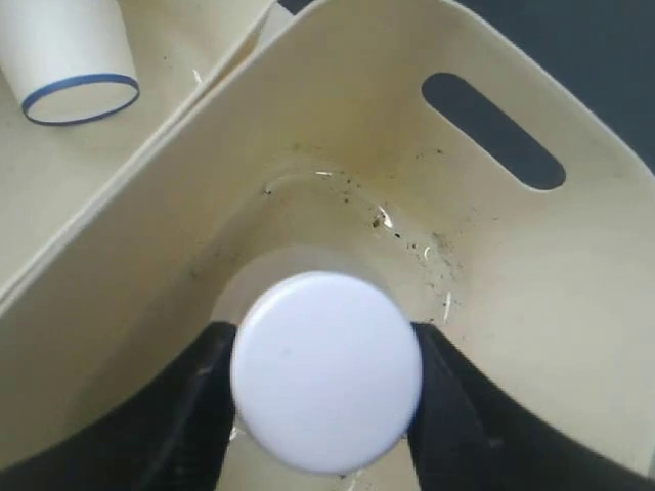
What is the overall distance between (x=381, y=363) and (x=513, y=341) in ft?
0.555

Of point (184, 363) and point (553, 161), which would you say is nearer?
point (184, 363)

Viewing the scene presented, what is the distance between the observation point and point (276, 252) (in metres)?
0.277

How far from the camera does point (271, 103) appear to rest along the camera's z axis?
19.1cm

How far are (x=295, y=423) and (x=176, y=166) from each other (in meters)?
0.098

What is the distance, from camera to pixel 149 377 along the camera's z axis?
245 millimetres

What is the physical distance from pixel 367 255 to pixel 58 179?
0.165 m

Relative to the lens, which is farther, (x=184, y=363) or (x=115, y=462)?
(x=184, y=363)

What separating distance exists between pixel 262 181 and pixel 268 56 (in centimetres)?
12.5

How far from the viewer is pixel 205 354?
0.305 feet

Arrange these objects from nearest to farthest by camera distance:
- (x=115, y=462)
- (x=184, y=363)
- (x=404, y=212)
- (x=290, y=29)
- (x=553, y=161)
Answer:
(x=115, y=462) → (x=184, y=363) → (x=290, y=29) → (x=553, y=161) → (x=404, y=212)

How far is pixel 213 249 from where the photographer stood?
0.266 metres

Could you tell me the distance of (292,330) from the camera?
0.092m

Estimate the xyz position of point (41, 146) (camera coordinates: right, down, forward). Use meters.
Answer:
(-0.140, -0.038, 0.251)

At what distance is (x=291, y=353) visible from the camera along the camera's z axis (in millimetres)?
91

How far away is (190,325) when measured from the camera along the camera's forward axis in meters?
0.256

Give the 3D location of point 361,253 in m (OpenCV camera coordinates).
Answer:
(0.020, 0.017, 0.289)
